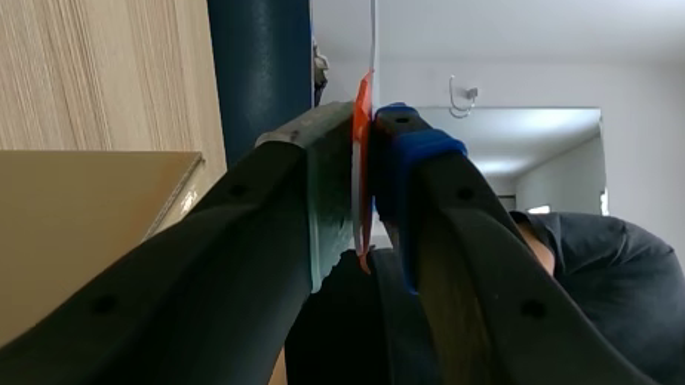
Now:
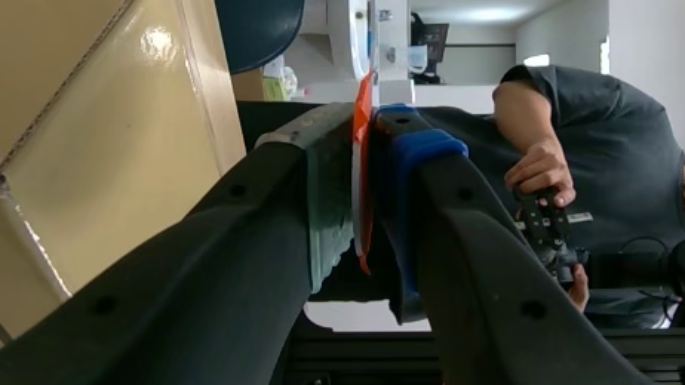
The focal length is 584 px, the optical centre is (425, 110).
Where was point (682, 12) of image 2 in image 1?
[677, 164]
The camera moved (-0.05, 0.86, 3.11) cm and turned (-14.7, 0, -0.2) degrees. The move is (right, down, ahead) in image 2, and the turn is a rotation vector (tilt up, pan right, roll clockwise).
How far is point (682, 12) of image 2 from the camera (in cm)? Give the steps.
In image 1: (677, 164)
Lens distortion: small
Without the rotation = (677, 164) rotated by (14.7, 0, 0.2) degrees = (679, 14)
Parallax in x = 679 − 682 = -3 px, too small to triangulate
Estimated depth ≈ 262.7 cm
